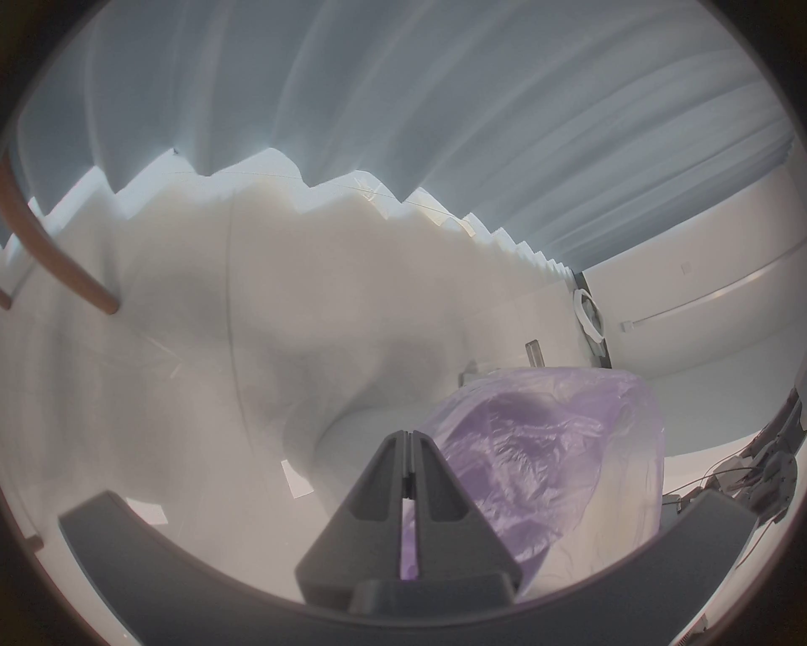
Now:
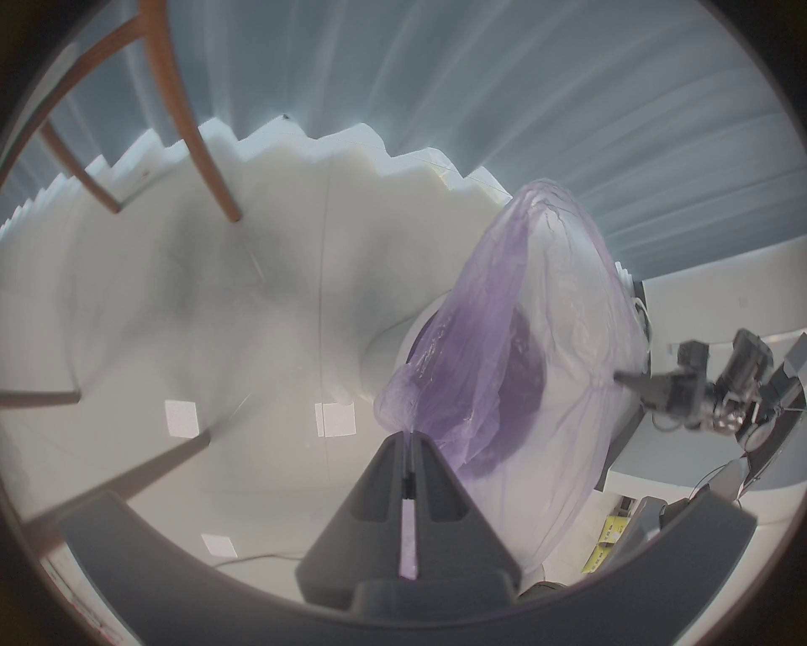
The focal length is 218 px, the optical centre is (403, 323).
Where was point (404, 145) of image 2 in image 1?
[325, 169]
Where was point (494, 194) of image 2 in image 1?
[437, 218]
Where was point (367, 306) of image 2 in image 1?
[308, 401]
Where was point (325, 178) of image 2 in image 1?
[225, 228]
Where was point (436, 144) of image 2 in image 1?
[365, 165]
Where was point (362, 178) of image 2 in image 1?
[275, 220]
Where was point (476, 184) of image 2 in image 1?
[416, 208]
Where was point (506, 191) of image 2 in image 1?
[449, 213]
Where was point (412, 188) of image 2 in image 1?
[340, 224]
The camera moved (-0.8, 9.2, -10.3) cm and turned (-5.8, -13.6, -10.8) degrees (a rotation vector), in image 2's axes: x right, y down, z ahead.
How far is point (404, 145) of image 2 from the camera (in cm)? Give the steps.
In image 1: (325, 169)
Lens distortion: too large to triangulate
Depth ≈ 42.3 cm
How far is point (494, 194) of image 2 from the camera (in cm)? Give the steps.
In image 1: (437, 218)
Lens distortion: too large to triangulate
Depth ≈ 62.7 cm
